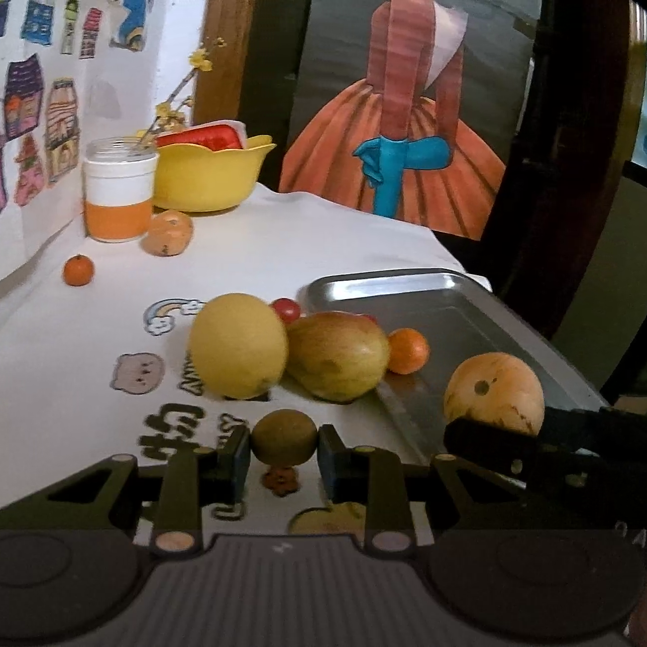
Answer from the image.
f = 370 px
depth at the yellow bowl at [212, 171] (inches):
15.4
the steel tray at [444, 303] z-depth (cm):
34.2
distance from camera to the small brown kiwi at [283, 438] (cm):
14.4
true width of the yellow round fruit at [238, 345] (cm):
5.4
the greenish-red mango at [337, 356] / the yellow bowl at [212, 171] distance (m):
0.309
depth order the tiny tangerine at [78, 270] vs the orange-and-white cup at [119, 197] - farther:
orange-and-white cup
